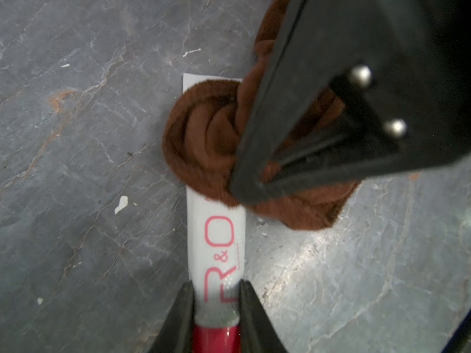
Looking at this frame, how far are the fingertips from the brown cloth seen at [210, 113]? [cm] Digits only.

8.7

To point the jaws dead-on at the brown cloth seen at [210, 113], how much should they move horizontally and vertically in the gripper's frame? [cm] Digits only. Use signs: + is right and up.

-0.3, 6.8

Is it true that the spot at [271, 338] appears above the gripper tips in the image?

no

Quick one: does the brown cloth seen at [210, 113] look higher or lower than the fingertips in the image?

higher

